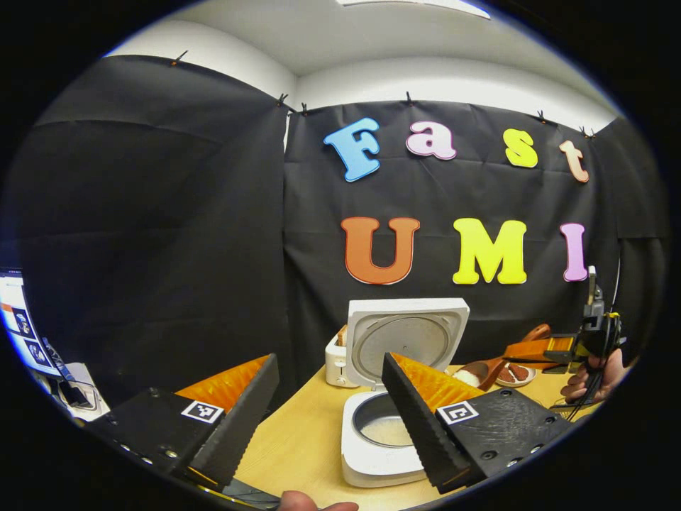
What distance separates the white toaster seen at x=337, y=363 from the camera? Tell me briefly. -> It's about 62.8 cm away.
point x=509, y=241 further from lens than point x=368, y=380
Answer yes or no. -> Yes
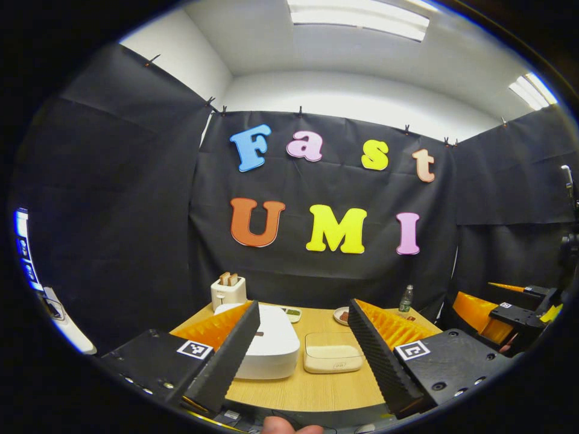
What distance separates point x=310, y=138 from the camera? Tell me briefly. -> It's about 114.5 cm away.
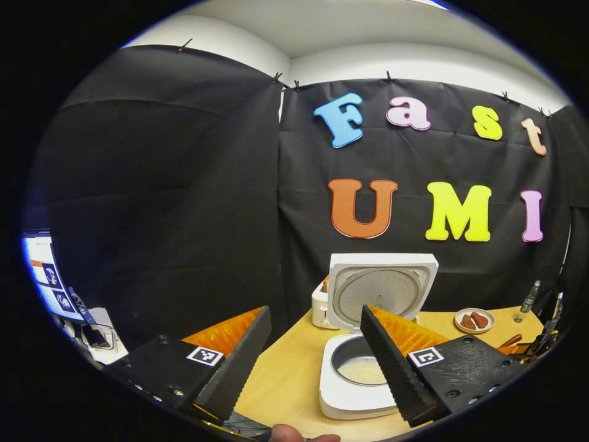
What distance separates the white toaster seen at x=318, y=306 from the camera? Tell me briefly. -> It's about 63.8 cm away.
